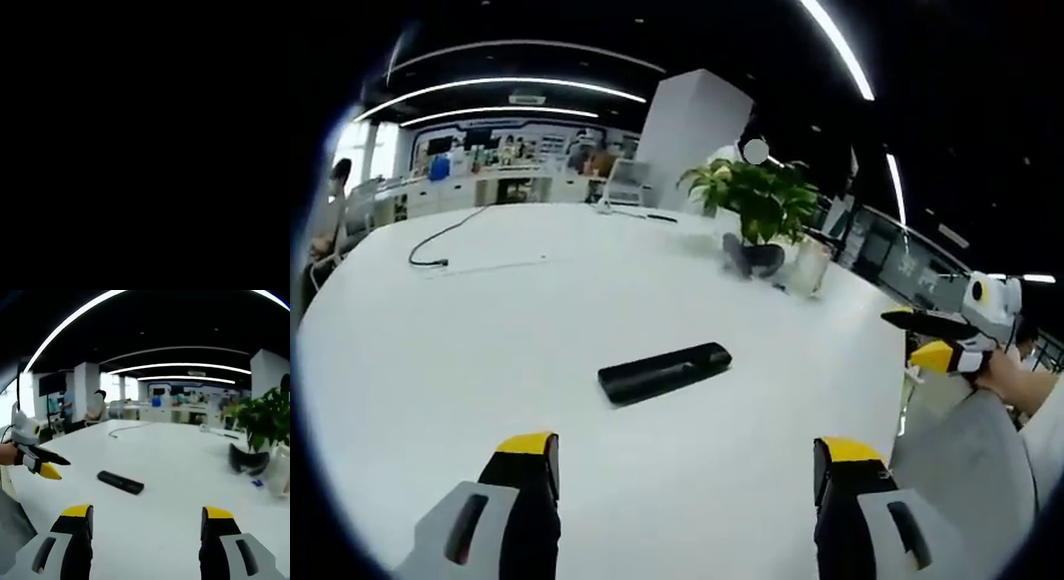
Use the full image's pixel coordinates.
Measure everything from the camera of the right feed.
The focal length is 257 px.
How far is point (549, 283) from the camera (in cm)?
34.6
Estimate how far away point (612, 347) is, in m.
0.275
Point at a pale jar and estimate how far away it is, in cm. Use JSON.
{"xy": [807, 268], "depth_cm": 59.1}
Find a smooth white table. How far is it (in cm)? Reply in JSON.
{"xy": [471, 350], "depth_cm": 19.6}
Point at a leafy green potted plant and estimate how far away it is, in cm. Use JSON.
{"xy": [764, 208], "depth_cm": 59.3}
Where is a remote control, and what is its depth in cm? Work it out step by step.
Location: (663, 373)
Endpoints: (662, 353), (670, 392)
Size in the image = √((670 − 662)² + (392 − 353)²) = 40 px
Real size ≈ 4.1 cm
Depth = focal length × real size / size in the image = 257 × 4.1 / 40 = 26.3 cm
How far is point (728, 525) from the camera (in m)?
0.138
